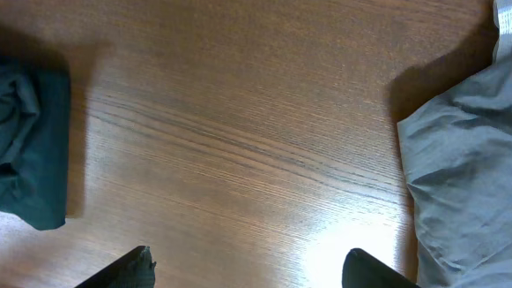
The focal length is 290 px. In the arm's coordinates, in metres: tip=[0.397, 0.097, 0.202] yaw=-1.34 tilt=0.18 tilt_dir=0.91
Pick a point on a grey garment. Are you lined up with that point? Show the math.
Grey garment: at (466, 134)
Where the gripper would land: (272, 132)
Error right in the picture ~ 0.163 m
Error up in the picture ~ 0.011 m
Picture right, in the arm's axes = (cos(yaw), sin(yaw)) = (cos(-1.34), sin(-1.34)) = (0.229, -0.973)
Picture up, in the arm's axes = (-sin(yaw), cos(yaw)) = (0.973, 0.229)
Move = error right * picture right + error up * picture up = 0.163 * (0.229, -0.973) + 0.011 * (0.973, 0.229) = (0.048, -0.156) m
Goal = tip + move = (0.397, 0.097) + (0.048, -0.156) = (0.445, -0.059) m
Distance to move = sqrt(0.048**2 + (-0.156)**2) = 0.163 m
Lined up (within 0.02 m)? 0.163 >= 0.02, so no
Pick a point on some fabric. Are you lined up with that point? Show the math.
Fabric: at (18, 93)
Where the gripper would land: (272, 132)
Error right in the picture ~ -0.252 m
Error up in the picture ~ 0.041 m
Picture right, in the arm's axes = (cos(yaw), sin(yaw)) = (cos(-1.34), sin(-1.34)) = (0.229, -0.973)
Picture up, in the arm's axes = (-sin(yaw), cos(yaw)) = (0.973, 0.229)
Move = error right * picture right + error up * picture up = -0.252 * (0.229, -0.973) + 0.041 * (0.973, 0.229) = (-0.018, 0.255) m
Goal = tip + move = (0.397, 0.097) + (-0.018, 0.255) = (0.379, 0.352) m
Distance to move = sqrt((-0.018)**2 + 0.255**2) = 0.256 m
Lined up (within 0.02 m)? 0.256 >= 0.02, so no
